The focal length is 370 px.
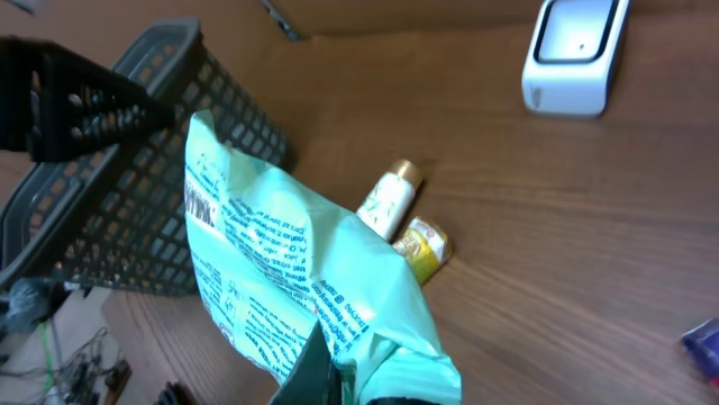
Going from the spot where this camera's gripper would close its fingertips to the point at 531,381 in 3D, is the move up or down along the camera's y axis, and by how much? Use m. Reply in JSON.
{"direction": "down", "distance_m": 0.135}

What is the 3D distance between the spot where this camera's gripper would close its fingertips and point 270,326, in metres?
0.03

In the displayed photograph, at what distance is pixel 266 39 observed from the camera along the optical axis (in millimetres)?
1048

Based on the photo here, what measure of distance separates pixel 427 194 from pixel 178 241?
38.3 cm

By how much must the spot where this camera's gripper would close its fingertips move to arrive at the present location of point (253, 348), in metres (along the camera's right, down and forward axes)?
(-0.033, 0.012, 0.022)

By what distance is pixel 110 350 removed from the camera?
83.30 inches

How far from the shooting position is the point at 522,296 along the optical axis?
1.244 feet

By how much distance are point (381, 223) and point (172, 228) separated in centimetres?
31.8

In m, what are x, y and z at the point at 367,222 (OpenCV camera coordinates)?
(0.015, 0.028, 0.477)

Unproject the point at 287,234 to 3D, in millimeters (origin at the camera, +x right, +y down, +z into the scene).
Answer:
(-18, 9, 96)

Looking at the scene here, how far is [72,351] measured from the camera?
2.32m

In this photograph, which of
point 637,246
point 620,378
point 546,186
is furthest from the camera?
point 546,186

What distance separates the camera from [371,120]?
64.2 centimetres

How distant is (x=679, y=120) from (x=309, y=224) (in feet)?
1.52

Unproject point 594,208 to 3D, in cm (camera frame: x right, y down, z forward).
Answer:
(25.3, 0.8, 38.3)

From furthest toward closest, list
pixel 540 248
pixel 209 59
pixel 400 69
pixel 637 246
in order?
1. pixel 400 69
2. pixel 209 59
3. pixel 540 248
4. pixel 637 246

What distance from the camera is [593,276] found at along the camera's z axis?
1.161ft

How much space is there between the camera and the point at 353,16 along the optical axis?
0.79 m

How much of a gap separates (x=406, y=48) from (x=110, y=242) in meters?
0.58

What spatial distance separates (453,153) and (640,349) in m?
0.30

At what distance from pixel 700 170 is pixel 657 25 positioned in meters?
0.21

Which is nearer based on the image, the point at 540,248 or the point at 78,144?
the point at 78,144

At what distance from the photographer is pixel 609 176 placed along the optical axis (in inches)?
15.34

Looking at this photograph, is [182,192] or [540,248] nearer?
[540,248]

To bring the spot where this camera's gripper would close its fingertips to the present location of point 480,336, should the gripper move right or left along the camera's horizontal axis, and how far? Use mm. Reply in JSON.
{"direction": "right", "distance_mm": 131}

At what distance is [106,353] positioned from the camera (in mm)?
2116

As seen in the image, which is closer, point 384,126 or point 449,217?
point 449,217
